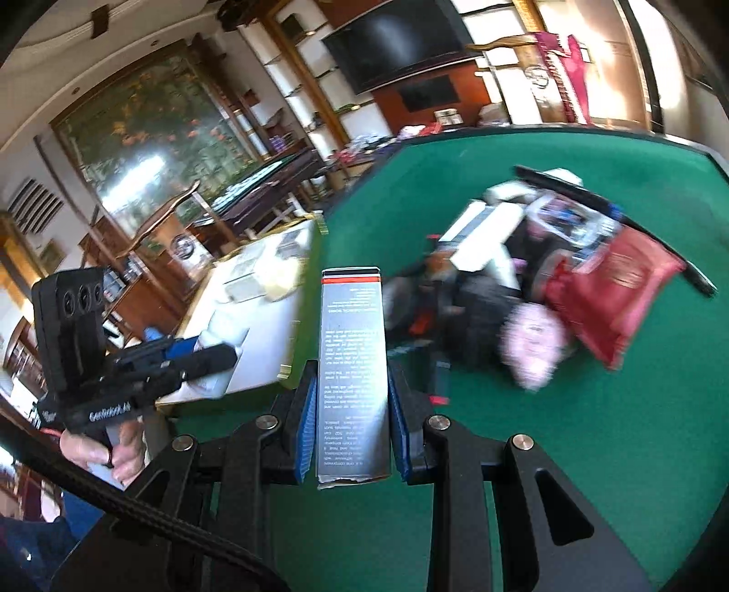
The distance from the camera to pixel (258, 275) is 38 centimetres.
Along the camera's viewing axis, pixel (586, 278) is 15 centimetres out.
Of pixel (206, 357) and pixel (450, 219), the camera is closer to pixel (206, 357).
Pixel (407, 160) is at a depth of 58 centimetres.
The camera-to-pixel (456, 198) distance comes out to 37 centimetres.
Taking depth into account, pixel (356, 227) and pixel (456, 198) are 16 centimetres apart.
